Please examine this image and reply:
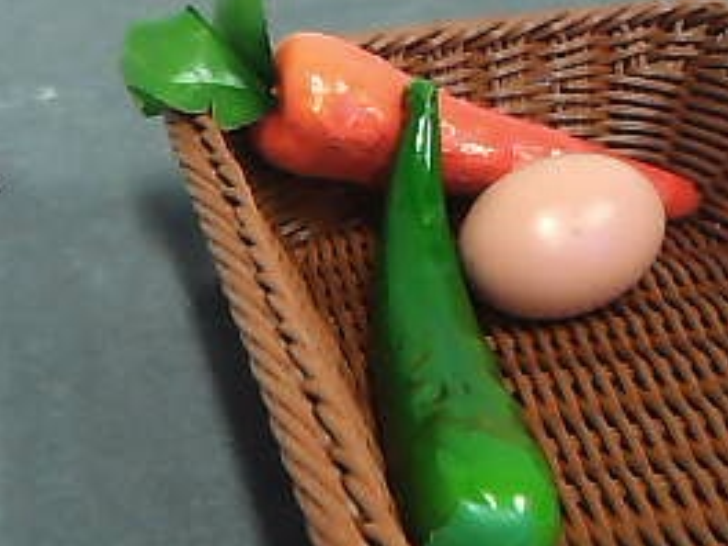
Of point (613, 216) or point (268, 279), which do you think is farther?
point (613, 216)

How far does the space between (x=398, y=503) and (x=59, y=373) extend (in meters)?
0.13

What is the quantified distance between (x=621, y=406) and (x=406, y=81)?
11.5 cm

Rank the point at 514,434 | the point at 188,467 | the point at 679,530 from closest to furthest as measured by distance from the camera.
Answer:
the point at 514,434 < the point at 679,530 < the point at 188,467

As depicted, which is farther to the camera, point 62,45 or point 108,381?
point 62,45

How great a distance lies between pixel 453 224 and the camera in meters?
0.39

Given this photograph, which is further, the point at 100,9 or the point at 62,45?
the point at 100,9

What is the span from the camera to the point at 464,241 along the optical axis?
357 millimetres

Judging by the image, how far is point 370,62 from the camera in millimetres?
378

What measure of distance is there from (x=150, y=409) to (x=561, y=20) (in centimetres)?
19.1

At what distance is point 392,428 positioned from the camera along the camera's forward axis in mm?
293

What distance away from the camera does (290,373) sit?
25.5 centimetres

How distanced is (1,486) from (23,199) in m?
0.16

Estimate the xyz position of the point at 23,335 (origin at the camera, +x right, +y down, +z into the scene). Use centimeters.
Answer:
(-10.5, 1.9, 37.9)

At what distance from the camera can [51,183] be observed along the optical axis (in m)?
0.47

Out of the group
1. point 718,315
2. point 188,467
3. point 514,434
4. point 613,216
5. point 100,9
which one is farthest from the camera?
point 100,9

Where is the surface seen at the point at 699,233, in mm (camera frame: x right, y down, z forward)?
(104, -12, 414)

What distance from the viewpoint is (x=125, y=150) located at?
1.616 feet

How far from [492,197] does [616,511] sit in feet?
0.32

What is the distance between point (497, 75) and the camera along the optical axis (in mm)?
426

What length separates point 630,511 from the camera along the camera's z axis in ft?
0.99

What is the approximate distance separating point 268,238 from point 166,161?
0.18 m

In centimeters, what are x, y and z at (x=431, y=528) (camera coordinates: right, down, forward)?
(1.3, 5.2, 25.6)
